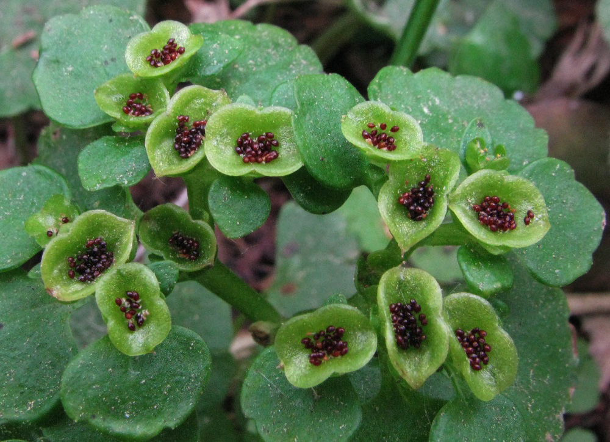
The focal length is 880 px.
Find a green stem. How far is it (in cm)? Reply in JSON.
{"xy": [236, 293], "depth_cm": 5.0}
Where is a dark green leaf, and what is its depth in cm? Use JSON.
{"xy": [460, 110], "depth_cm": 5.2}
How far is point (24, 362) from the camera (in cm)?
4.6
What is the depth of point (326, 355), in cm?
4.3
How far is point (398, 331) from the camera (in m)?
0.042
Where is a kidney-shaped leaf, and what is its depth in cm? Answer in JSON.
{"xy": [82, 61], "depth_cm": 5.0}
